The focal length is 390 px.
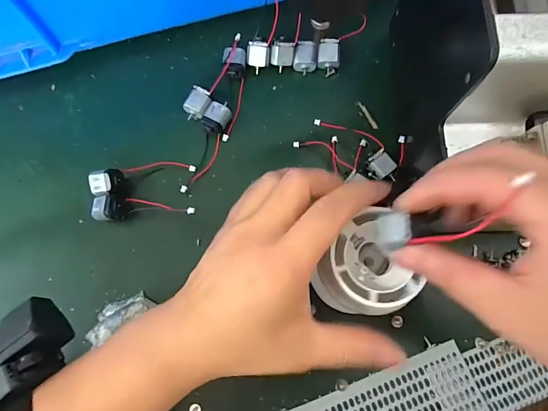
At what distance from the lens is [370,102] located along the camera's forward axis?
0.33m

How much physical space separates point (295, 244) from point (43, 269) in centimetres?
22.4

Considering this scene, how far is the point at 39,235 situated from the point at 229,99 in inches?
7.42

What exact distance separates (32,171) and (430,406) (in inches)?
13.86

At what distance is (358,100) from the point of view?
0.33 metres

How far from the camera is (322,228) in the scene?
0.610 ft

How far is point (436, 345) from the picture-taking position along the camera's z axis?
278 millimetres

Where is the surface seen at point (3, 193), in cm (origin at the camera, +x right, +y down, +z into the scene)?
(-22.2, -1.0, 31.9)

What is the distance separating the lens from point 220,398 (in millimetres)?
274

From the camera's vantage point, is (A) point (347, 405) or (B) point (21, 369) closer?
(B) point (21, 369)

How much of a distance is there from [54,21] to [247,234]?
240 millimetres

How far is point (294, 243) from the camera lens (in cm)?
18.5

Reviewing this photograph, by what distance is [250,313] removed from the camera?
18.7 centimetres

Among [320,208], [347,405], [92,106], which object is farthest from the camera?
[92,106]

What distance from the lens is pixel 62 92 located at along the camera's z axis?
332mm

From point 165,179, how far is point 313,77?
154mm

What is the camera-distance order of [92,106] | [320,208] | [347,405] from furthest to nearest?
[92,106] > [347,405] > [320,208]

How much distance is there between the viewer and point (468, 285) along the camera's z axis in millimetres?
159

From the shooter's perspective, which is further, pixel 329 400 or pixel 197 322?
pixel 329 400

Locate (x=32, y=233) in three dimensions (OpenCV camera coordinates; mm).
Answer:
(-192, 22, 308)

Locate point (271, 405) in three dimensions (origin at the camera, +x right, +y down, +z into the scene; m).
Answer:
(-0.002, 0.138, 0.271)

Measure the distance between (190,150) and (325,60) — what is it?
0.448 ft

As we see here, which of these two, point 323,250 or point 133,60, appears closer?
point 323,250
